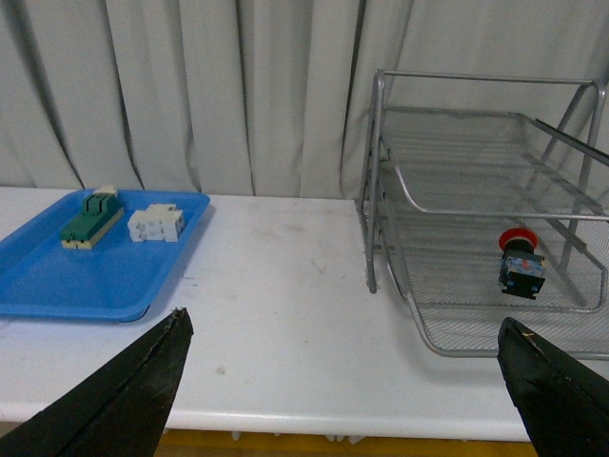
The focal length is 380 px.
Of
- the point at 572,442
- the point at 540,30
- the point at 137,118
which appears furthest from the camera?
the point at 137,118

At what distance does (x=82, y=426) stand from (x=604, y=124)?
2.500 ft

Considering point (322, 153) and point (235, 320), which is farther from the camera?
point (322, 153)

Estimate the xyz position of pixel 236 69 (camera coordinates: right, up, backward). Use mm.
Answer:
(-109, 267, -612)

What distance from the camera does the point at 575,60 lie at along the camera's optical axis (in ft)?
1.93

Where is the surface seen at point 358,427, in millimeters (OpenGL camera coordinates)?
(50, -180, -352)

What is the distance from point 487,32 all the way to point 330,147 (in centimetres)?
29.7

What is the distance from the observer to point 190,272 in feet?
1.79

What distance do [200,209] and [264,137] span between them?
17.2 cm

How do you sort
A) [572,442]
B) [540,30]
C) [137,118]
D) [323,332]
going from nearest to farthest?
[572,442] → [323,332] → [540,30] → [137,118]

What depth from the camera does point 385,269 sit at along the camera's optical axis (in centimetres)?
55.2

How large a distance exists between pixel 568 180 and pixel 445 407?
1.316 feet

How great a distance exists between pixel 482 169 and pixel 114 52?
663 millimetres

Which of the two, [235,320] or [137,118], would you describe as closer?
[235,320]

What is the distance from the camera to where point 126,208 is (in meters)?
0.72

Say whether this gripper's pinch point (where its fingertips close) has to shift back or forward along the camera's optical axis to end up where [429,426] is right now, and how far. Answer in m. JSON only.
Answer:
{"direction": "forward", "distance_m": 0.249}

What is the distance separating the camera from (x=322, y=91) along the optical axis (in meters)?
0.62

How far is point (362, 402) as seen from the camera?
14.59 inches

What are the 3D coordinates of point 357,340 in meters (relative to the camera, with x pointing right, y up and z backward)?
(0.061, -0.122, -0.438)

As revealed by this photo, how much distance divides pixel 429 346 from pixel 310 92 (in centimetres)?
46.0

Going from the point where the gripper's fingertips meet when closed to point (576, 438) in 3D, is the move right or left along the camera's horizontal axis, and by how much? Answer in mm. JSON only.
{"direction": "right", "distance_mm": 45}

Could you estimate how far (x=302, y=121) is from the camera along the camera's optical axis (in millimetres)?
665

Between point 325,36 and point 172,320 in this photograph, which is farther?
point 325,36

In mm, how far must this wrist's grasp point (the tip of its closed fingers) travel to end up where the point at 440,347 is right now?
243

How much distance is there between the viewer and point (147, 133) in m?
0.68

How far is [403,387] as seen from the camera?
38.4 centimetres

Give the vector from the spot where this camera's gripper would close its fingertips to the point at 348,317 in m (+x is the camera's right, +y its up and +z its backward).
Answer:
(0.046, -0.082, -0.368)
